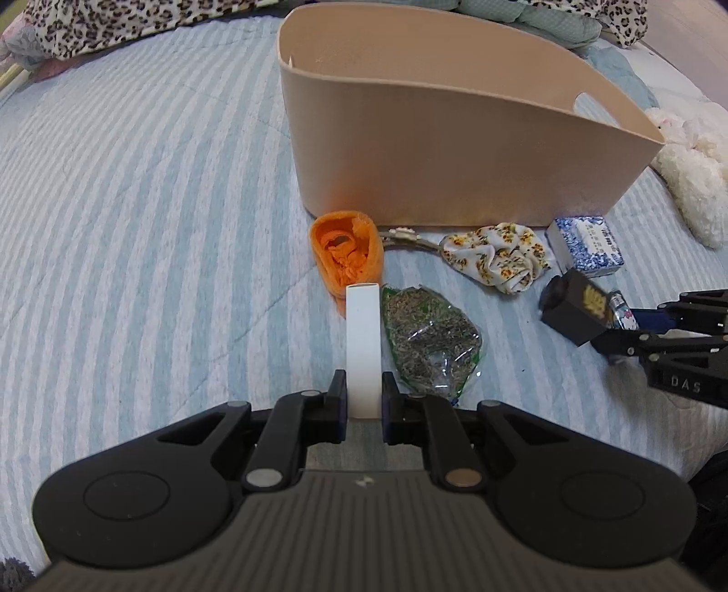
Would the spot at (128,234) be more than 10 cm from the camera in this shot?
Yes

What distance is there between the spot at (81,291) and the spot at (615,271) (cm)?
42.7

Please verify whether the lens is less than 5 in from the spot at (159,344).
No

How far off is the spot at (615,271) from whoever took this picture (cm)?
23.4

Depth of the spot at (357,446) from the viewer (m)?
0.167

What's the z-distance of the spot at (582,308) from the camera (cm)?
18.5

